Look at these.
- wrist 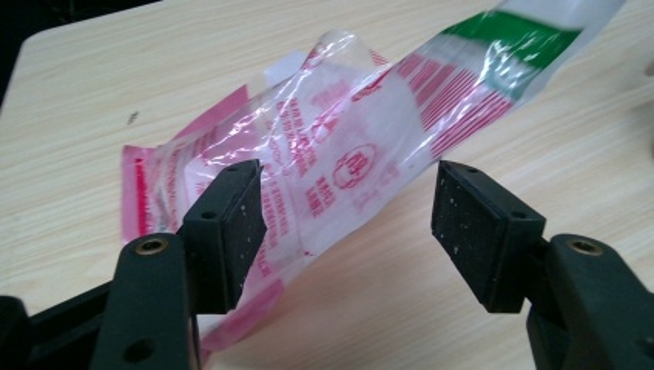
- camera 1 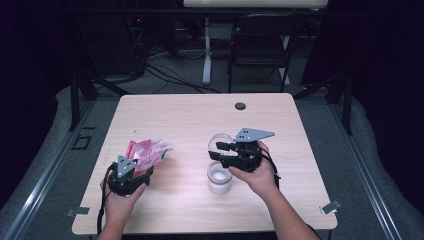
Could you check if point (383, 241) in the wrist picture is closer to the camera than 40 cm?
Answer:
Yes.
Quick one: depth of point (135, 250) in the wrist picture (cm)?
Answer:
6.9
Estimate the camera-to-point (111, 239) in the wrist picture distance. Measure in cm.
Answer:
20.1
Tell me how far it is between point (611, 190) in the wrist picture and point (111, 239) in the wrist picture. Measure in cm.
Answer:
29.8
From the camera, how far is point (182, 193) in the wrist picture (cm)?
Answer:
14.9
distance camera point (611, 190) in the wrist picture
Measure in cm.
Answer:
19.5
